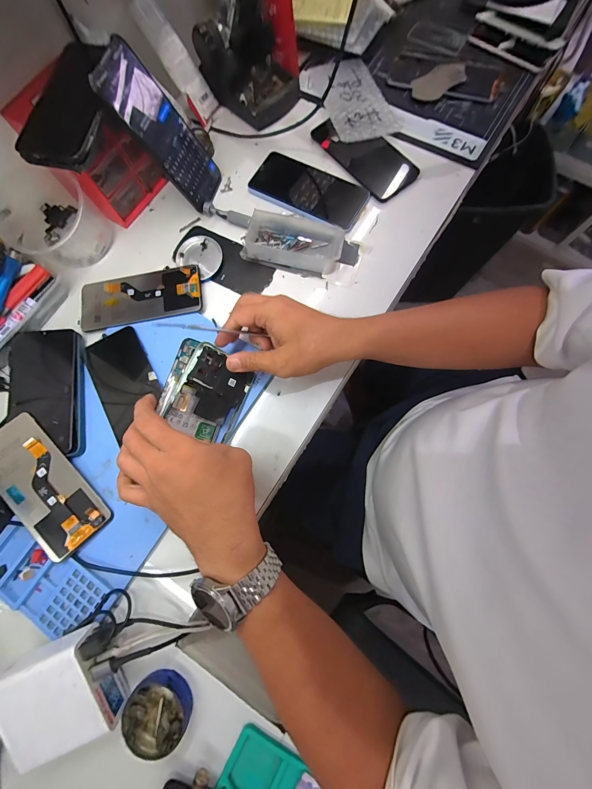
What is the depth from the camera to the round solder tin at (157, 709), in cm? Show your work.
Edge pixels: (156, 670), (156, 761)
Actual size parallel to the image plane ≈ 8.8 cm
Apparent size = 761 − 670 = 91 px
Focal length ≈ 300 px
Distance = focal length × actual size / apparent size = 300 × 8.8 / 91 = 29.0 cm
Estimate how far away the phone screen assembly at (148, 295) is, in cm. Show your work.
Edge pixels: (80, 309), (201, 286)
Actual size parallel to the image plane ≈ 16.4 cm
Apparent size = √((201 − 80)² + (309 − 286)²) = 123 px
Distance = focal length × actual size / apparent size = 300 × 16.4 / 123 = 40.0 cm
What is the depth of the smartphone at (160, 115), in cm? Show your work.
Edge pixels: (102, 56), (214, 199)
Actual size parallel to the image plane ≈ 23.2 cm
Apparent size = √((214 − 102)² + (199 − 56)²) = 182 px
Distance = focal length × actual size / apparent size = 300 × 23.2 / 182 = 38.2 cm
